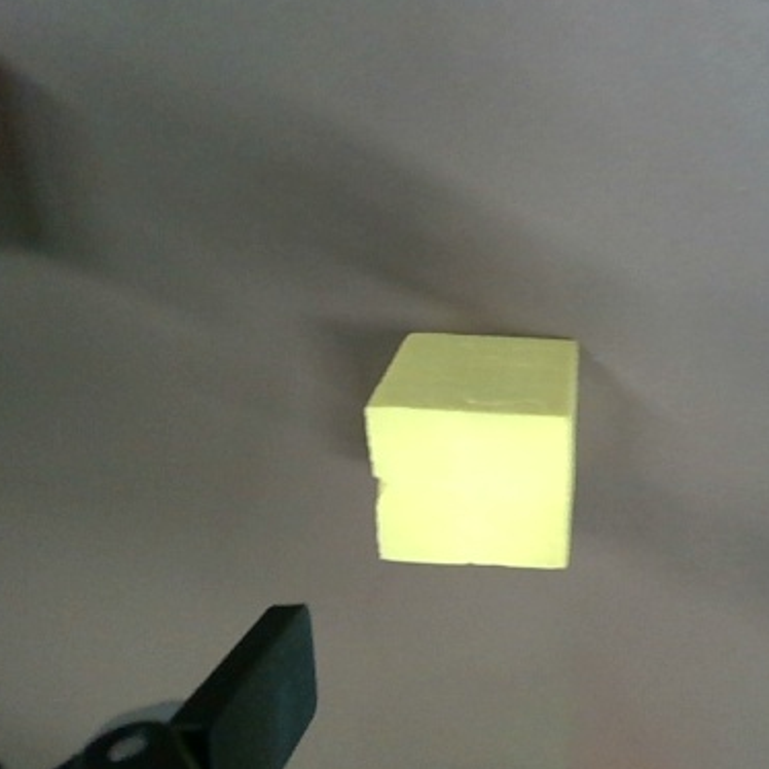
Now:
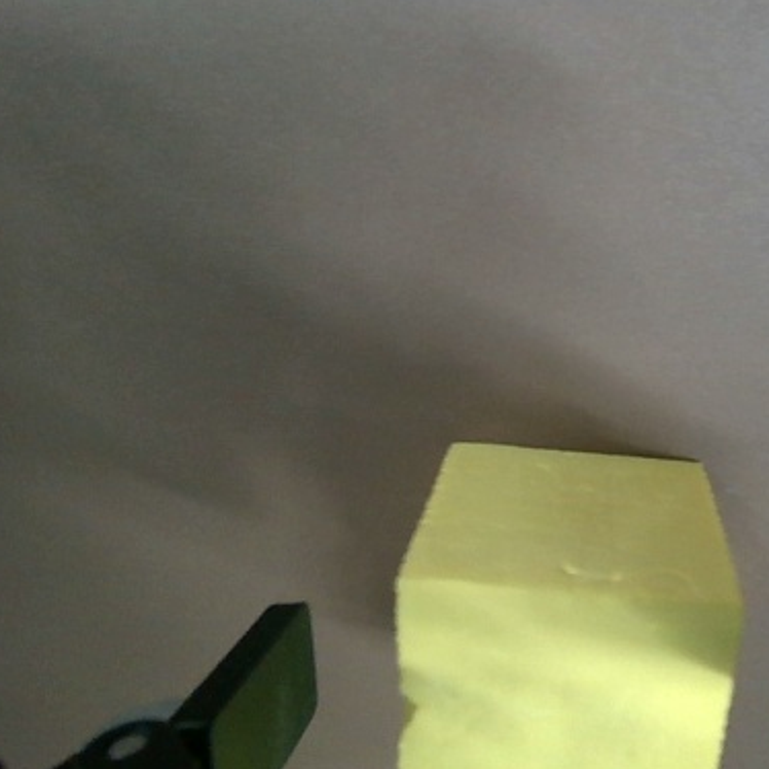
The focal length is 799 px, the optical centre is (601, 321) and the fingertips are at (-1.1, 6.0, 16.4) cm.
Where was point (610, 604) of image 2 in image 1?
[492, 419]
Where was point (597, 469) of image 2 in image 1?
[502, 346]
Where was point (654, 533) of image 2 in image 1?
[527, 380]
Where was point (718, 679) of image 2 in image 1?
[560, 463]
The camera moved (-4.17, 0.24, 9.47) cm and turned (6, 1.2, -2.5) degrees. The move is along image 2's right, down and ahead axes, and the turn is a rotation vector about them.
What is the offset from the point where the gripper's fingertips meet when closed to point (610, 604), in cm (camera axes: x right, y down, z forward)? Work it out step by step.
In image 1: (492, 419)
Lens distortion: small
Corrected for the turn = (492, 419) rotated by (-6, -1.2, 2.5) degrees = (467, 500)
Parallax in x = 467 - 610 = -143 px
Pixels from centre = 467 - 601 = -134 px
Depth = (focal length * move right - pixels from centre * move ahead) / parallax = (799 * (-4.17) - (-134) * 9.47) / (-143) = (-3331.83 - (-1268.98)) / (-143) = -2062.85 / (-143) = 14.4 cm
Right of the camera = (x - centre x) * depth / focal length = (610 - 601) * 14.4 / 799 = 0.2 cm
Down from the camera = (y - centre y) * depth / focal length = (604 - 321) * 14.4 / 799 = 5.1 cm
From the fingertips = (right, down, depth) - fingertips = (0.2, 5.1, 14.4) - (-1.1, 6.0, 16.4) = (1.3, -0.9, -2.0) cm
Is that point where the fingertips would close? maybe
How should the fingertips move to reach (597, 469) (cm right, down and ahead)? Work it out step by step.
In image 1: (502, 346)
Lens distortion: small
Corrected for the turn = (502, 346) rotated by (-6, -1.2, 2.5) degrees = (481, 426)
Parallax in x = 481 - 597 = -116 px
Pixels from centre = 481 - 601 = -120 px
Depth = (focal length * move right - pixels from centre * move ahead) / parallax = (799 * (-4.17) - (-120) * 9.47) / (-116) = (-3331.83 - (-1136.4)) / (-116) = -2195.43 / (-116) = 18.9 cm
Right of the camera = (x - centre x) * depth / focal length = (597 - 601) * 18.9 / 799 = -0.1 cm
Down from the camera = (y - centre y) * depth / focal length = (469 - 321) * 18.9 / 799 = 3.5 cm
From the fingertips = (right, down, depth) - fingertips = (-0.1, 3.5, 18.9) - (-1.1, 6.0, 16.4) = (1.0, -2.5, 2.5) cm
Is that point where the fingertips would close? no
